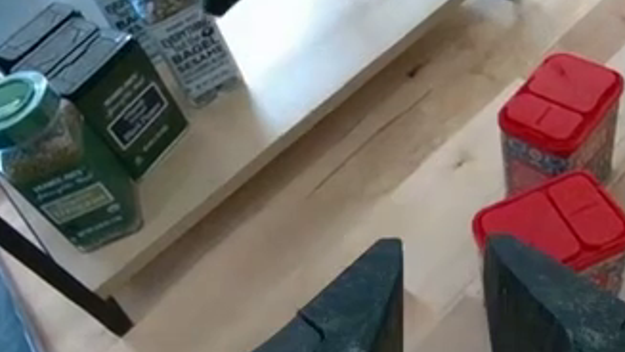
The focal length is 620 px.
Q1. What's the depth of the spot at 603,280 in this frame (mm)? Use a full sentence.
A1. The distance between the camera and the spot at 603,280 comes out to 285 millimetres.

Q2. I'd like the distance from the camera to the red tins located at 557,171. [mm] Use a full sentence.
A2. The range from the camera to the red tins located at 557,171 is 317 millimetres.

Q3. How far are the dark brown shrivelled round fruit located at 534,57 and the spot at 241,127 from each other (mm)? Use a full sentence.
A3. I don't see a dark brown shrivelled round fruit.

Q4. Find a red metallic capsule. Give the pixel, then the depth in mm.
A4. I can't see the red metallic capsule here.

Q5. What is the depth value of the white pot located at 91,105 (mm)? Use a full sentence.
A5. I can't see the white pot here.

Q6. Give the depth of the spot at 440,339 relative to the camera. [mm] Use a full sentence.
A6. The spot at 440,339 is at a depth of 342 millimetres.

